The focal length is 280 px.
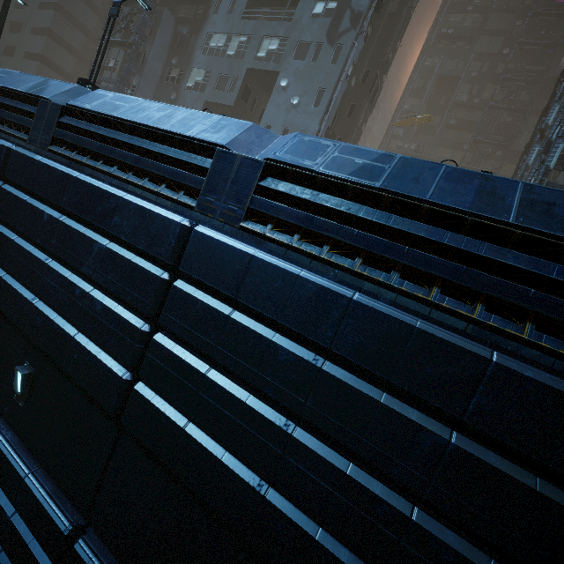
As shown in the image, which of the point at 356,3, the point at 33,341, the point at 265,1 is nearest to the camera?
the point at 33,341

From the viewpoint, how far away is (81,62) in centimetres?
3741

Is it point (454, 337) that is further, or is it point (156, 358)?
point (156, 358)

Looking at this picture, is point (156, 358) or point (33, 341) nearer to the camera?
point (156, 358)

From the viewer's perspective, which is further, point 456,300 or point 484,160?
point 484,160

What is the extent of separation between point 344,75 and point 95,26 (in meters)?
38.1

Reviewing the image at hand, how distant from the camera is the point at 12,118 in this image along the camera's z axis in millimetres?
7664

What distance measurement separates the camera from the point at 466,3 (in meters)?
38.5

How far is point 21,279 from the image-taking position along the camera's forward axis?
6.19m

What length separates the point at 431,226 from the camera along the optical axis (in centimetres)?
358

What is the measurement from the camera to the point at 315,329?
356cm

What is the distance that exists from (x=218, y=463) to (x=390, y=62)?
33.4m

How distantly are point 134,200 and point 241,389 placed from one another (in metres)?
3.76

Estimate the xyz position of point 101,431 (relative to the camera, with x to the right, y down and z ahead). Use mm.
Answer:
(-3333, 2762, 5215)

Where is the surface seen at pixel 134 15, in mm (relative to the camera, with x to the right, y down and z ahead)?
(-13094, -23648, 25016)

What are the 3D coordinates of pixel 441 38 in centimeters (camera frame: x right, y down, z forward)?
(2260, -3462, 4006)

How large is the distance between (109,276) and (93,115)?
4.05 meters

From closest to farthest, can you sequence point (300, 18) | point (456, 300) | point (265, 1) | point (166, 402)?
point (456, 300) < point (166, 402) < point (300, 18) < point (265, 1)

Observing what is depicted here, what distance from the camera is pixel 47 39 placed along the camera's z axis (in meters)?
32.9

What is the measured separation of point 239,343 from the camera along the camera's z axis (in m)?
3.97

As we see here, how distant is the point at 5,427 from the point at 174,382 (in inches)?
212

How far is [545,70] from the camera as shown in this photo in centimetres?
3341

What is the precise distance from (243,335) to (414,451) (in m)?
2.42
